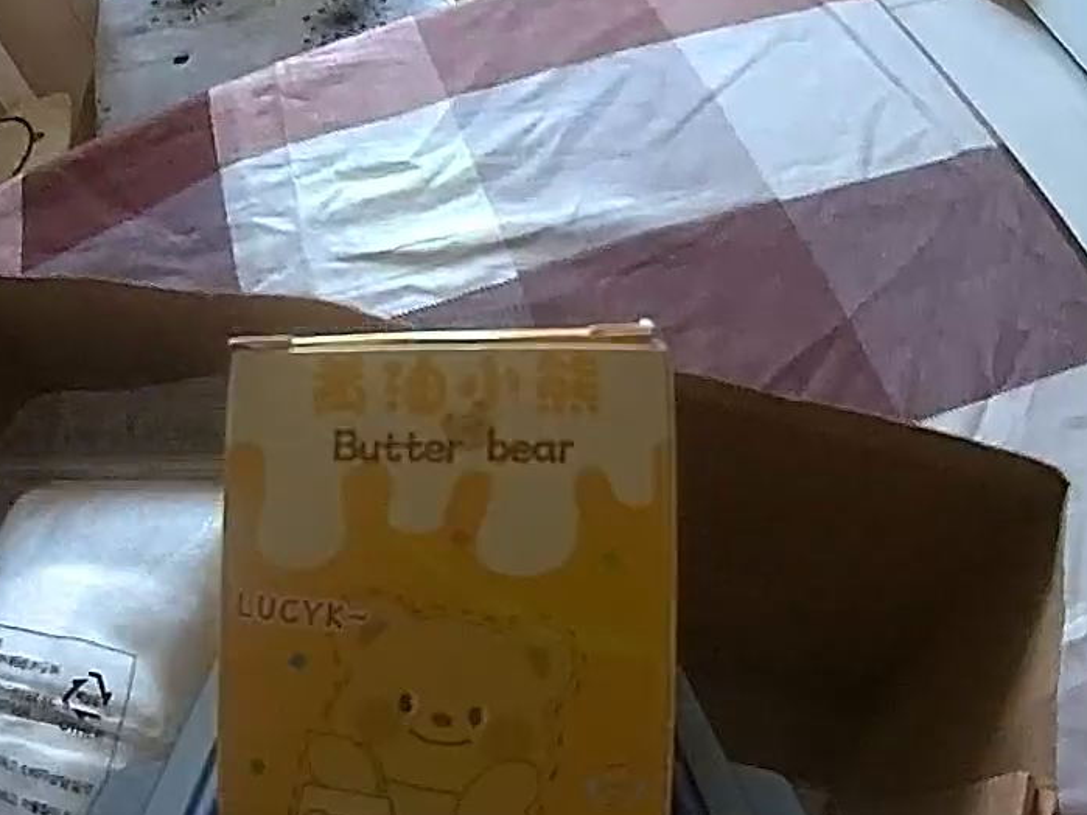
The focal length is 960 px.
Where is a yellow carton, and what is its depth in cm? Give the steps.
Location: (445, 694)
Endpoints: (218, 707), (674, 707)
Size in the image = 674 - 218 = 456 px
Actual size ≈ 4.6 cm
Depth = focal length × actual size / size in the image = 960 × 4.6 / 456 = 9.7 cm
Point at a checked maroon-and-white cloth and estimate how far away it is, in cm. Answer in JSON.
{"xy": [619, 182], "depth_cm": 36.3}
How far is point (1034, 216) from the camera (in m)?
0.317
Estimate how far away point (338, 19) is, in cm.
91.4
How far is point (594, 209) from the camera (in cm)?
35.9
